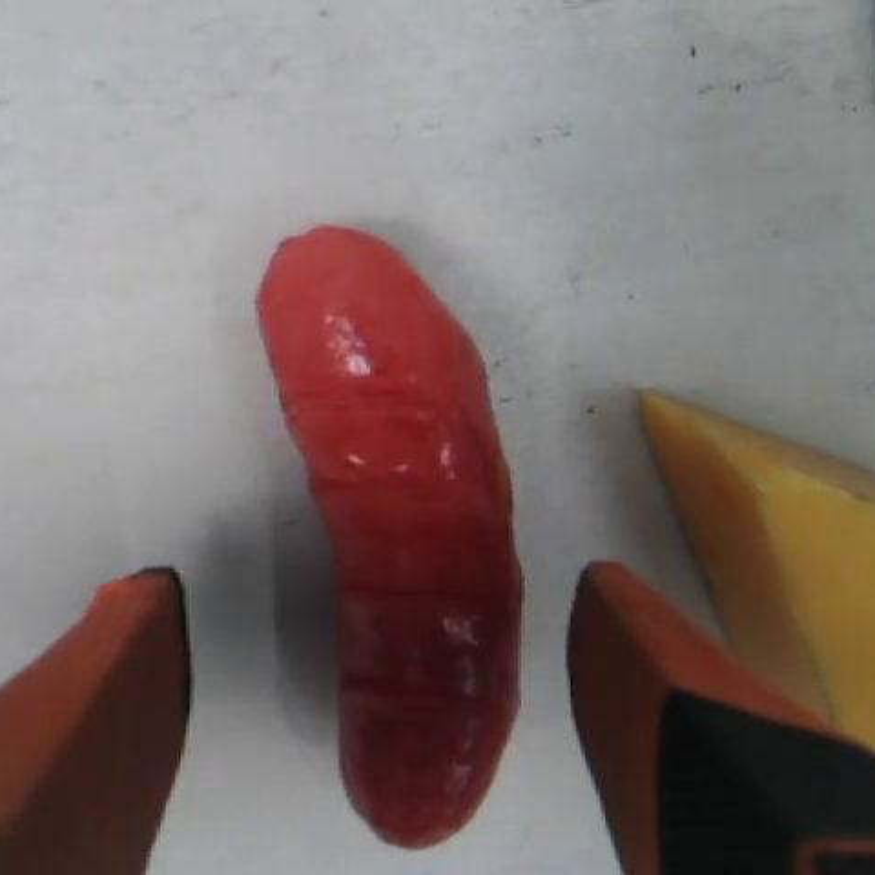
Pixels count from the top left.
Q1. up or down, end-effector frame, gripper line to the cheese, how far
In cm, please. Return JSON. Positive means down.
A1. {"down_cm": -0.5}

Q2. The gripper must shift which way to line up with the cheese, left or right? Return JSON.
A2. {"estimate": "right"}

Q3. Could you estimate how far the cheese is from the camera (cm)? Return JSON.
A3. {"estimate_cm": 12.8}

